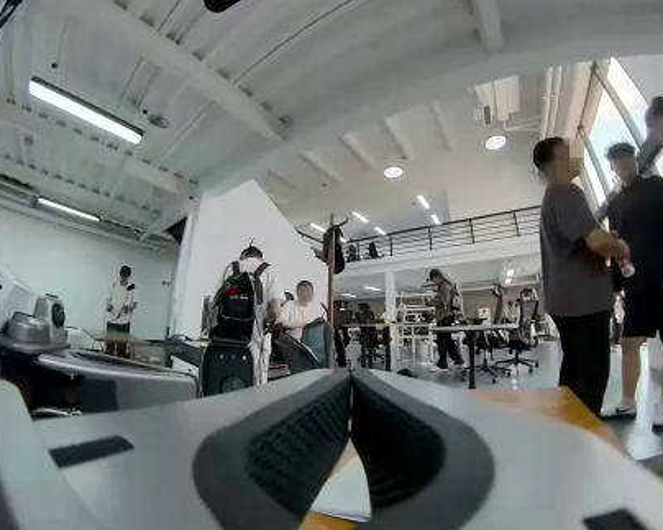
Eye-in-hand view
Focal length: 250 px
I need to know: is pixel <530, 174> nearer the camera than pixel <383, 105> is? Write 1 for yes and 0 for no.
0
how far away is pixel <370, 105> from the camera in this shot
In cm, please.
Approx. 165 centimeters.
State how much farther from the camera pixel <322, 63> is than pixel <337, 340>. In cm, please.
Approx. 31 centimeters.
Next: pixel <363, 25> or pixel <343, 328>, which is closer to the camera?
Pixel <363, 25>.
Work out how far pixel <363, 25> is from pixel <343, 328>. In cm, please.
Approx. 396 centimeters.
